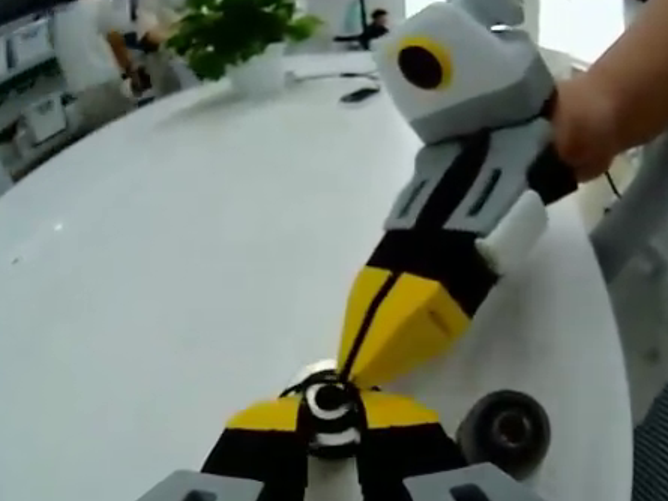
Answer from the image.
**How far apart, point to point, are the spot at (116, 101) and the small metal wheel @ (327, 399)?**
2549 mm

**does the spot at (81, 297) sit further than 140 mm away from the lens
Yes or no?**
yes

**How far is the spot at (210, 80) from the spot at (548, 459)?**
832 mm

**Where along the depth axis is the small metal wheel @ (327, 399), counting from the camera?**
123 mm

**Need depth of the spot at (332, 419) from the camera.**
113 mm

**Distance of the spot at (116, 101) from the lens?**
1748 mm

**The spot at (245, 156) vs the spot at (590, 354), which is nearer the lens?**
the spot at (590, 354)

**Which has the larger depth value, the spot at (548, 459) or the spot at (210, 80)?**
the spot at (210, 80)

